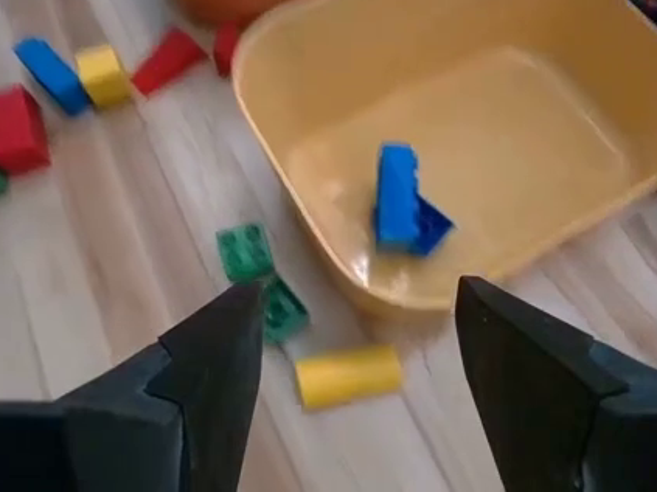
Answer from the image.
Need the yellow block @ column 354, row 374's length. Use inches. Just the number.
2.4
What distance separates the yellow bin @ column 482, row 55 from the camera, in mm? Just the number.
406
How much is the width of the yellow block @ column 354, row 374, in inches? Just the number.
1.0
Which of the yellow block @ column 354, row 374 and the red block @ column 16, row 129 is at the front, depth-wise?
yellow block
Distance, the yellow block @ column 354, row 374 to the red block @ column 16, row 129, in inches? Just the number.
11.6
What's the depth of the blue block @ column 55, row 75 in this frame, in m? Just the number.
0.382
